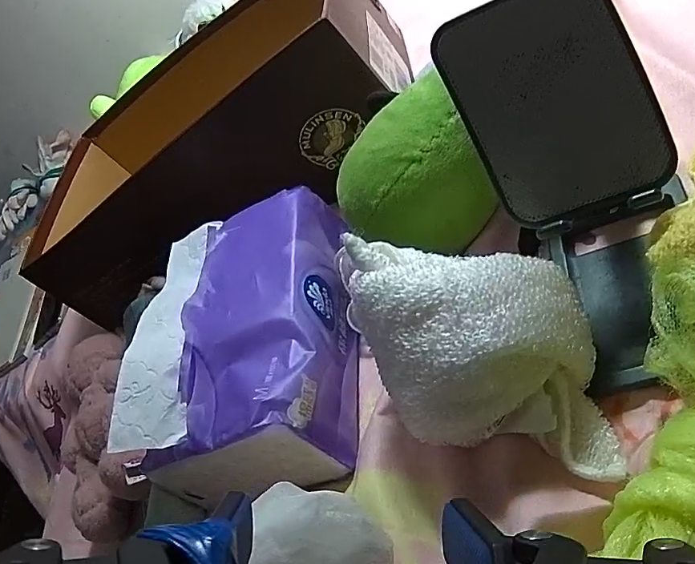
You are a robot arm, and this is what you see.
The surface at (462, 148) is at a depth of 26 cm.
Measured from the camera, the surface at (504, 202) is 22 cm away.
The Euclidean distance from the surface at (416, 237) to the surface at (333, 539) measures 15 cm.
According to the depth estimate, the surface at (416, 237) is 28 cm from the camera.
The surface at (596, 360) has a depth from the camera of 22 cm.
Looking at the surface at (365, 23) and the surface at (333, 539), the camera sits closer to the surface at (333, 539).
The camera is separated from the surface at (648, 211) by 25 cm.
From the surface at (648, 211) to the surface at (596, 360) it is 8 cm.
